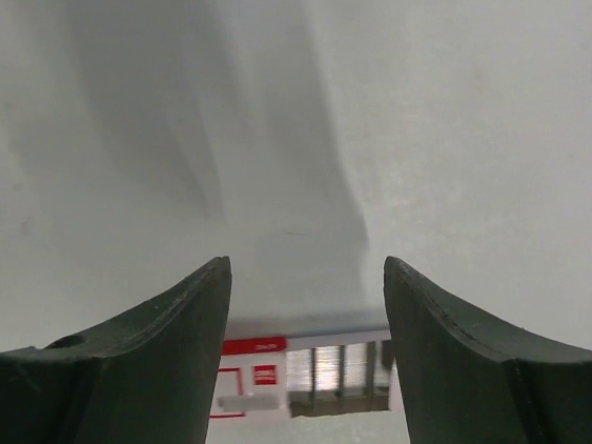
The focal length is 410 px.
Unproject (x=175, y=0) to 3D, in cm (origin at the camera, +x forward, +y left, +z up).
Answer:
(13.4, 3.9, 7.2)

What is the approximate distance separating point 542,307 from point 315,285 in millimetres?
102

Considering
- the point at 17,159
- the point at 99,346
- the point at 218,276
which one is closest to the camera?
the point at 99,346

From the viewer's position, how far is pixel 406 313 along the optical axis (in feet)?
0.371

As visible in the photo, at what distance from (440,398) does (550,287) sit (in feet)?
0.395

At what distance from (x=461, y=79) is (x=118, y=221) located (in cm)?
13.7

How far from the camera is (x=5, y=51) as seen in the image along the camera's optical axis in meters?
0.138

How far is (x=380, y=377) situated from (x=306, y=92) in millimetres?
129

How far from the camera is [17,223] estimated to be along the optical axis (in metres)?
0.159

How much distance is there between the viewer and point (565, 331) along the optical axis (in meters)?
0.182

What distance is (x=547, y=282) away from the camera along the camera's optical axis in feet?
0.567

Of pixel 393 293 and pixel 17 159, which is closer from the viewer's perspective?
pixel 393 293

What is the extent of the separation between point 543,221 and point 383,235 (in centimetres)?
6.6

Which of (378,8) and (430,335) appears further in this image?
(378,8)

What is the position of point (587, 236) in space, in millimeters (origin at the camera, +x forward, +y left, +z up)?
(166, -122, -6)

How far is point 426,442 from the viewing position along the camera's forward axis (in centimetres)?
9.5

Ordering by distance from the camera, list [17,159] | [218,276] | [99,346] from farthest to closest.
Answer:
[17,159], [218,276], [99,346]

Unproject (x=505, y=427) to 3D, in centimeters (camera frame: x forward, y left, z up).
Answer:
(5.9, -3.1, -3.0)

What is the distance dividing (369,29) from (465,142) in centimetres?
5.4

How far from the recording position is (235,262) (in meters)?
0.167

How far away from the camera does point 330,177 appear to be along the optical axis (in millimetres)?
155

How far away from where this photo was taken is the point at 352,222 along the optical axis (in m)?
0.161

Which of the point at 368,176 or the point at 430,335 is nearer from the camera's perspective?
the point at 430,335
